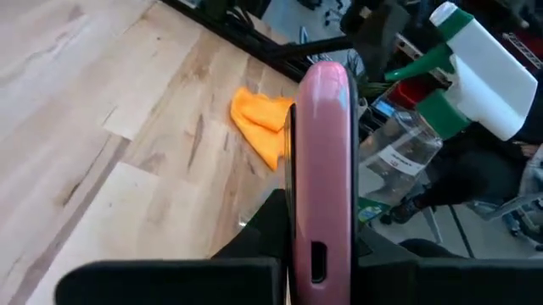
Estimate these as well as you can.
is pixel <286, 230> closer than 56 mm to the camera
No
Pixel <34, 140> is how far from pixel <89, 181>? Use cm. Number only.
6.2
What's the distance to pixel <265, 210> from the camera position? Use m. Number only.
0.085
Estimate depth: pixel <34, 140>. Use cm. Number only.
25.3
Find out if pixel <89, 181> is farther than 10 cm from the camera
Yes
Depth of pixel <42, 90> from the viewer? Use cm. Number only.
28.4
